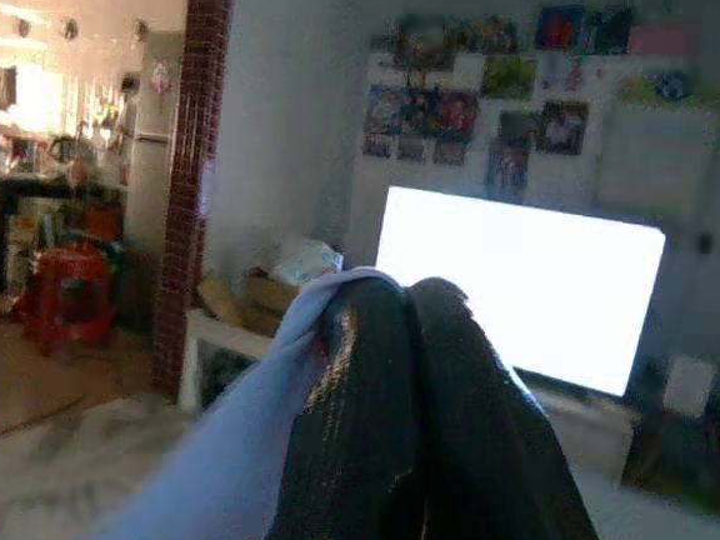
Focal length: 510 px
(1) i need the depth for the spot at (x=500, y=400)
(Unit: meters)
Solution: ~0.062 meters
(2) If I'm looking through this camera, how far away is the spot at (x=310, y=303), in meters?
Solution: ~0.095 meters
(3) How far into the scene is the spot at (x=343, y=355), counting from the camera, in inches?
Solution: ~2.7 inches
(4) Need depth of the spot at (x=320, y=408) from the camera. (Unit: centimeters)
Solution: ~6.2 centimeters
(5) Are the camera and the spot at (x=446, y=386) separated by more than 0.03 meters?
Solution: yes
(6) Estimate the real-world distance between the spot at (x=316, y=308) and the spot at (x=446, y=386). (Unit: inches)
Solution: ~1.4 inches
